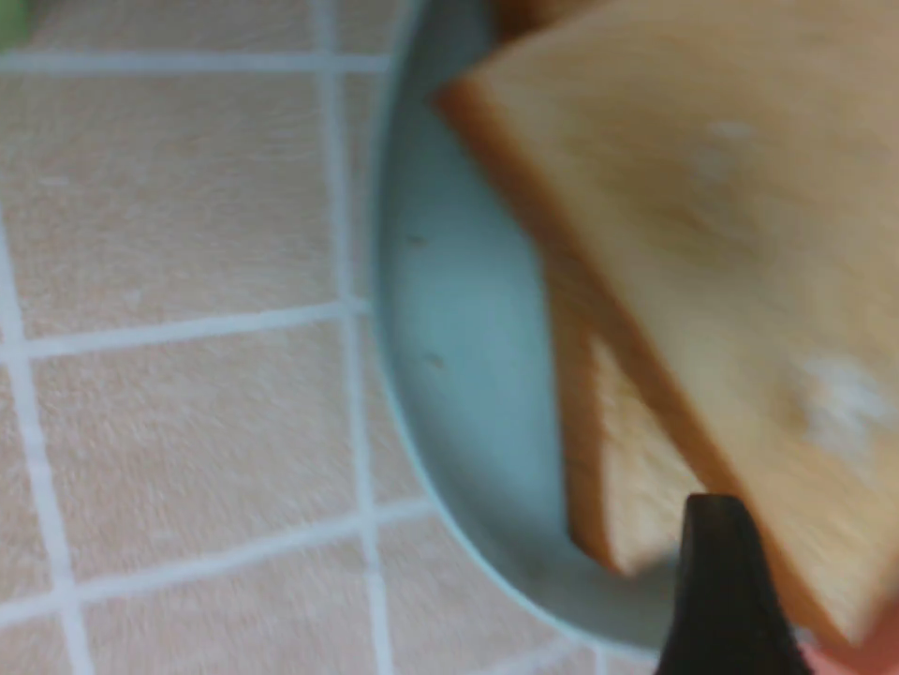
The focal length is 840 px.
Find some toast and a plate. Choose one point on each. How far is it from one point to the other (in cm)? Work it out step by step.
Toast: pixel (828, 179), depth ≈ 14.4 cm
Plate: pixel (457, 282), depth ≈ 15.7 cm
Offset across the image ≈ 6.6 cm
Depth offset = 15.7 − 14.4 = 1.3 cm
Distance = √(offset across the image² + depth offset²) = √(6.6² + 1.3²) = 6.7 cm
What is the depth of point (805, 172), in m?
0.141
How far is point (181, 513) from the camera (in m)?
0.141
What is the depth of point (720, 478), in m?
0.146
